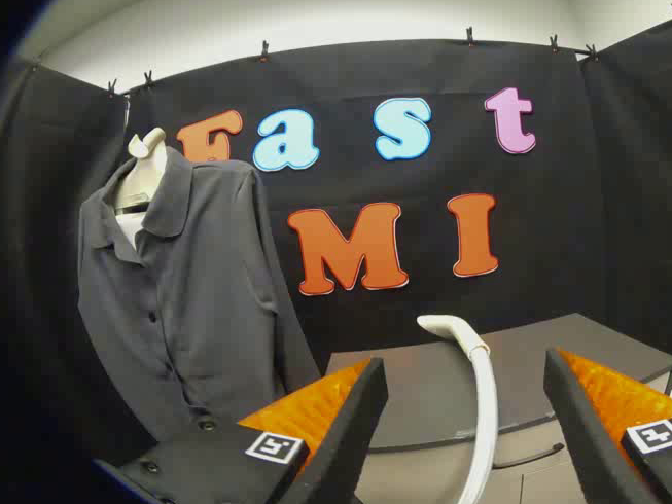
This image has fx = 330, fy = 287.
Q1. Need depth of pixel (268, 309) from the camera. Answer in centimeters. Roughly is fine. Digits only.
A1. 48

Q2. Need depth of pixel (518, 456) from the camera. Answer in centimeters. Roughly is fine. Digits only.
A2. 34

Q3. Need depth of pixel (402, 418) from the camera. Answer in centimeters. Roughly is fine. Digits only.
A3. 43

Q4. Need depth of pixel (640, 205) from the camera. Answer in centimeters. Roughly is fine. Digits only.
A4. 82

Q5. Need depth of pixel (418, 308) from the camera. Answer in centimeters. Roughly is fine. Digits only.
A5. 116

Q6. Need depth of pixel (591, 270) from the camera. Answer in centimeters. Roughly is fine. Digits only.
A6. 106

